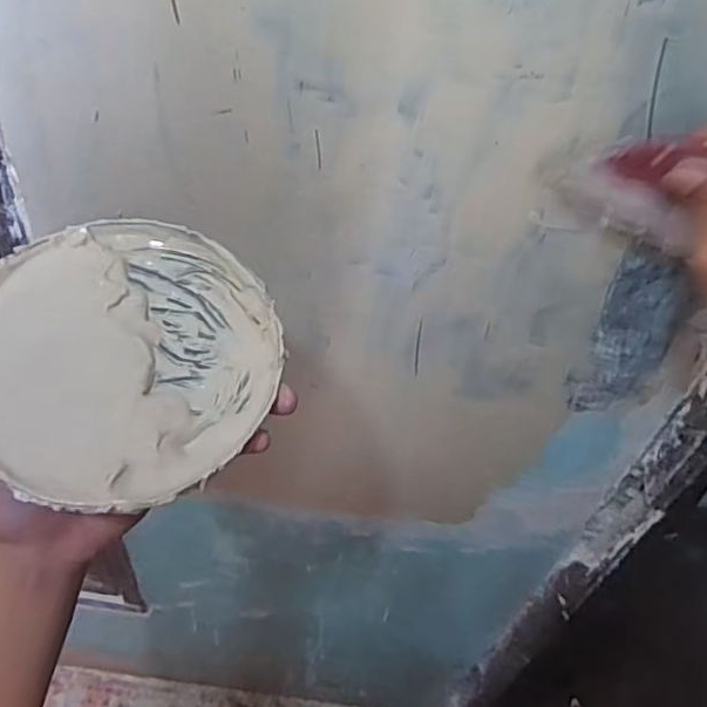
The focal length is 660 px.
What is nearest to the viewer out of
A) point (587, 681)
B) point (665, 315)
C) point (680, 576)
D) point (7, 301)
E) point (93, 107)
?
point (7, 301)

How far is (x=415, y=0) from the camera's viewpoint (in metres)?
0.355

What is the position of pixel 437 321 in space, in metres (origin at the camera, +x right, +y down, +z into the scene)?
(0.071, -0.031, 0.566)

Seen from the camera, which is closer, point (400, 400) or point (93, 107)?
point (93, 107)

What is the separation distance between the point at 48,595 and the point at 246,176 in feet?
0.943

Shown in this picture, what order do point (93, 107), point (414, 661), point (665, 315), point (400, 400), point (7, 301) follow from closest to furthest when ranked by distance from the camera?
1. point (7, 301)
2. point (93, 107)
3. point (665, 315)
4. point (400, 400)
5. point (414, 661)

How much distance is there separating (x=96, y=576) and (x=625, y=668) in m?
0.761

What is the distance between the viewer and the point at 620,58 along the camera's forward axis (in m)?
0.376

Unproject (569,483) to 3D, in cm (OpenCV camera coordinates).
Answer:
(22.7, 13.1, 74.2)

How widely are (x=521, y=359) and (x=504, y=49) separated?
0.287m

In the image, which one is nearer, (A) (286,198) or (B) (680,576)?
(A) (286,198)

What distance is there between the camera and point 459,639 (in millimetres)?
1147

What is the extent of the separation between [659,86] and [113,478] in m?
0.372

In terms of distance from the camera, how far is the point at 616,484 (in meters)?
0.737

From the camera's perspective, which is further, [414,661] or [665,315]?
[414,661]

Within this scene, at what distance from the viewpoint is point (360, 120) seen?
41.9cm

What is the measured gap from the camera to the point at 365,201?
47.3 cm

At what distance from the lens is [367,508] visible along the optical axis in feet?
2.649

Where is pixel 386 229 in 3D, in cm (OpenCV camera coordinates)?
(2.4, -9.7, 49.1)

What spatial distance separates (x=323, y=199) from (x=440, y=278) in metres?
0.118

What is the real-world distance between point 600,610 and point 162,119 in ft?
2.666

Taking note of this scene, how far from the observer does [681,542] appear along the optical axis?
28.91 inches

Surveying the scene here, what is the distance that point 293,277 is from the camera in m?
0.533
